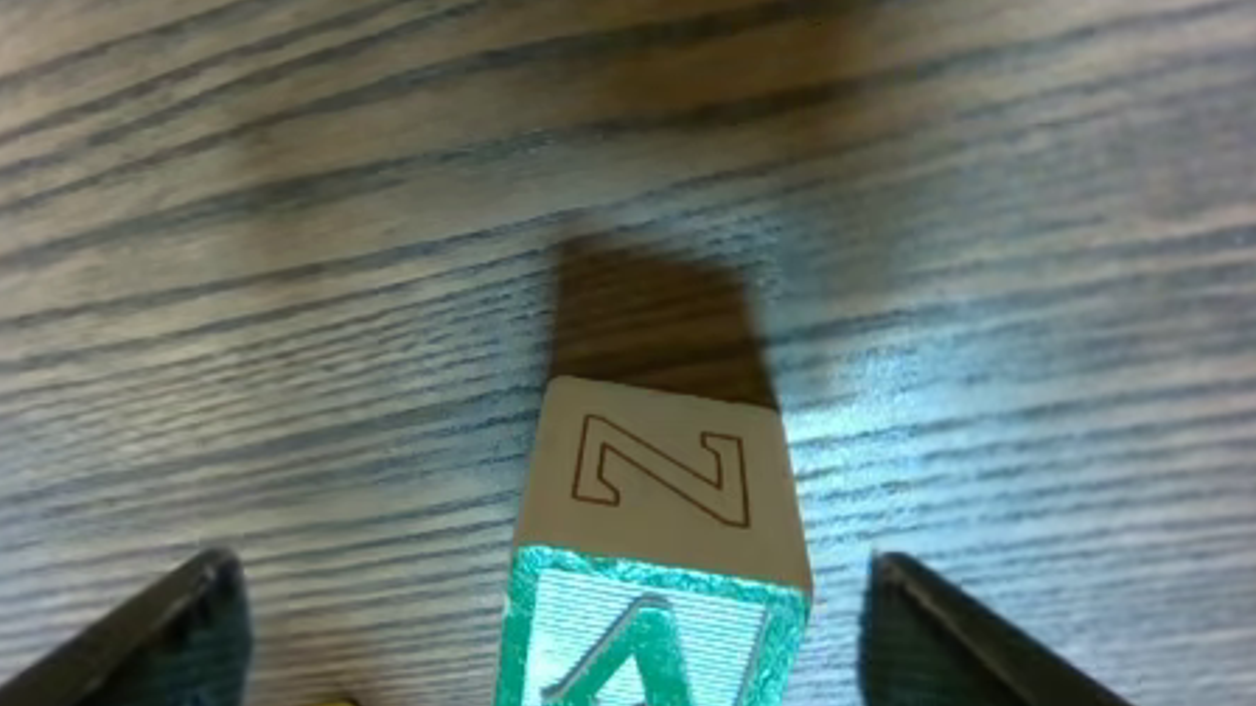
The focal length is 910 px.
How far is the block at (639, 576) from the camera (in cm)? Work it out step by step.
True size ≈ 2.9 cm
Edge pixels: (514, 556), (808, 603)
Apparent size = √((808 - 514)² + (603 - 556)²) = 298 px
Depth = focal length · true size / apparent size = 910 · 2.9 / 298 = 8.9 cm
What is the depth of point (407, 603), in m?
0.135
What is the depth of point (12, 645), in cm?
15.1
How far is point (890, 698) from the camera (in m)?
0.087
